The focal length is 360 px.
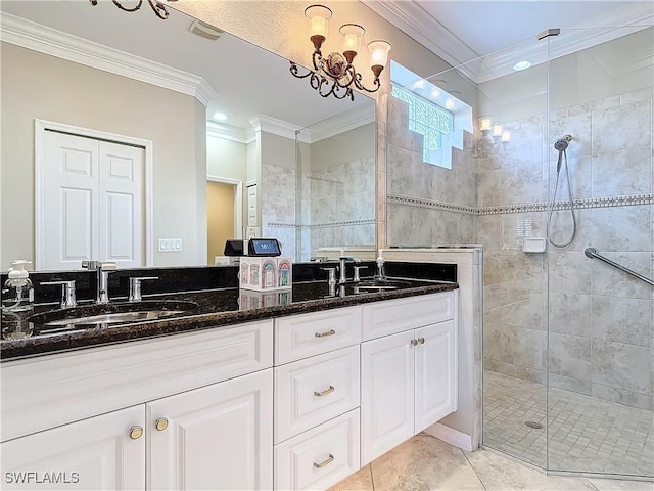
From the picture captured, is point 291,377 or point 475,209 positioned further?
point 475,209

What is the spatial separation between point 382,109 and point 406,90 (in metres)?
0.30

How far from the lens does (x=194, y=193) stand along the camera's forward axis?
1.51m

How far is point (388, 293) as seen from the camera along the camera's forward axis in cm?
148

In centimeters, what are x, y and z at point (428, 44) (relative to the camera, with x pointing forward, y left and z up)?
(269, -76, 151)

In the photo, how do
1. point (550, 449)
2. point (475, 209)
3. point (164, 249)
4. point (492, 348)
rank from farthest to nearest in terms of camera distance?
point (475, 209)
point (492, 348)
point (550, 449)
point (164, 249)

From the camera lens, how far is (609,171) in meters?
2.41

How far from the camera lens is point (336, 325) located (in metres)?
1.29

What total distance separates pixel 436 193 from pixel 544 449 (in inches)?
66.8

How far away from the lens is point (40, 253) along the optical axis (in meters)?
1.17

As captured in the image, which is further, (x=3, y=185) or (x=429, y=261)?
(x=429, y=261)

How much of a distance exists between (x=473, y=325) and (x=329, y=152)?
126cm

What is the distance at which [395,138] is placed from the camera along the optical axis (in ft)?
8.01

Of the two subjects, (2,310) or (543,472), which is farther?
(543,472)

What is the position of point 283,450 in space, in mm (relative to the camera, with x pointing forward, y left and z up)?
(1135, 138, -649)

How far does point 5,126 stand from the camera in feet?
3.62

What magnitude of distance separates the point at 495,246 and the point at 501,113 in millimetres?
1056

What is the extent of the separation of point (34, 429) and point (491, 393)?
2141 millimetres

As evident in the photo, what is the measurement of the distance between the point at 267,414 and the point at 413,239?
5.55 feet

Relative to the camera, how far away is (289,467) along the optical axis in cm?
116

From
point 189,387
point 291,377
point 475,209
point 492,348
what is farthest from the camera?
point 475,209

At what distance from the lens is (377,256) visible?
2303mm

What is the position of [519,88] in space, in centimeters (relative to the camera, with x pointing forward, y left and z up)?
(275, -148, 121)
